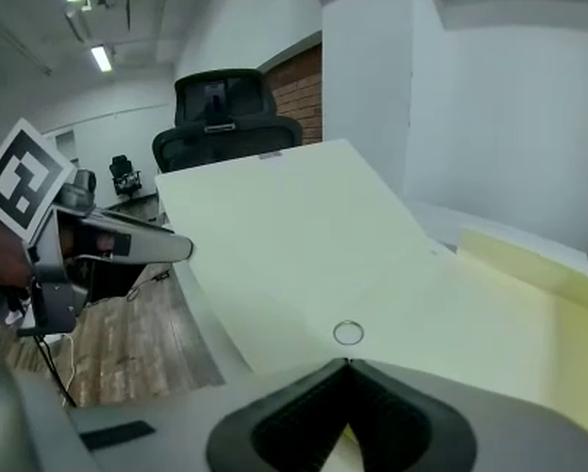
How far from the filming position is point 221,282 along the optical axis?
0.737ft

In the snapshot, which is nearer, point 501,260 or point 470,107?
point 501,260

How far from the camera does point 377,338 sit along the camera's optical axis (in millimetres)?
174

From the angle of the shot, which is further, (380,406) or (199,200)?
(199,200)

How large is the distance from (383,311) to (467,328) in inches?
3.40

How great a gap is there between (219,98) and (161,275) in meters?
1.538

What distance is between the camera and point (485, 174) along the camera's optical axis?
49.3 centimetres

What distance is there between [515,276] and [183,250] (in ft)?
1.268

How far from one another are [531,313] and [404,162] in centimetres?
51.9

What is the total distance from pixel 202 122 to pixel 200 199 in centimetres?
51.7

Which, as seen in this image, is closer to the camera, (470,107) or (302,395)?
(302,395)

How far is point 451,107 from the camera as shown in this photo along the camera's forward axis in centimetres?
52.5

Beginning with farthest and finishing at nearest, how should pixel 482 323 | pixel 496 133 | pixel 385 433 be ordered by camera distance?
1. pixel 496 133
2. pixel 482 323
3. pixel 385 433

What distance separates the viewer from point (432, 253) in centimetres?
27.1

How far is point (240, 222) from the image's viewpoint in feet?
0.853

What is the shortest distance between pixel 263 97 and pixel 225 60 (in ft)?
4.957

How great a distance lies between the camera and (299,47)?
3.098 feet

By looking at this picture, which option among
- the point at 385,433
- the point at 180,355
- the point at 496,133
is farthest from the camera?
the point at 180,355

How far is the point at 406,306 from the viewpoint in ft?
0.657

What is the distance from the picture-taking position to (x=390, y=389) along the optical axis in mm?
67

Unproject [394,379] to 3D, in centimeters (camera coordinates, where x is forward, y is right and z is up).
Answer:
(7.4, 3.9, -6.0)

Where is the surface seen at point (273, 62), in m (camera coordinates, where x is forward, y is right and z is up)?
(1.151, -0.170, 1.014)

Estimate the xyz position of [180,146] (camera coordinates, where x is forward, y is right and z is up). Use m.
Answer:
(0.681, -0.371, 0.280)
